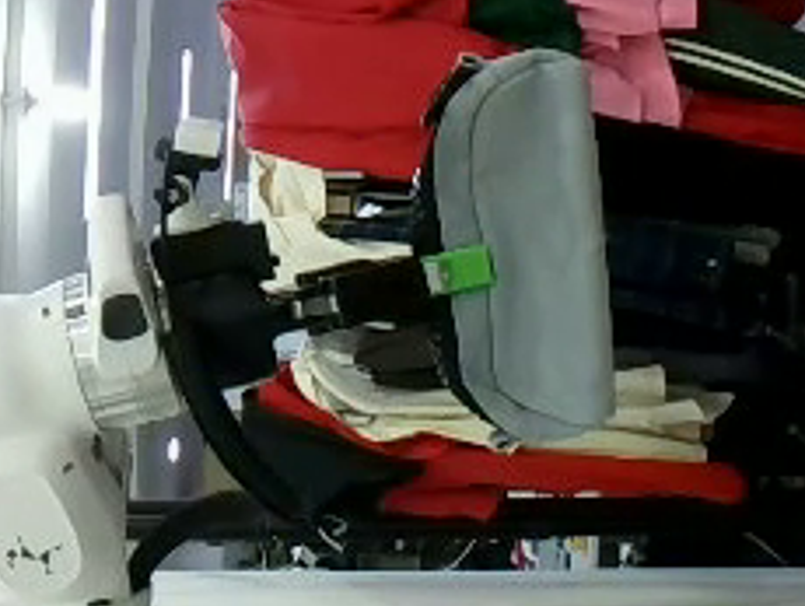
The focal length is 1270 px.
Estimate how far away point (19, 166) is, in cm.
387.8
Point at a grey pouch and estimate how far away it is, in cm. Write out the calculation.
Pixel: (512, 169)
Opposite edges: (500, 62), (541, 442)
Apparent size = sqrt((541 - 500)**2 + (442 - 62)**2) = 382 px
Actual size ~ 21.1 cm
Distance from the camera = focal length * actual size / apparent size = 1270 * 21.1 / 382 = 70.1 cm
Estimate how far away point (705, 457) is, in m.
2.009
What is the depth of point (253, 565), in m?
2.458
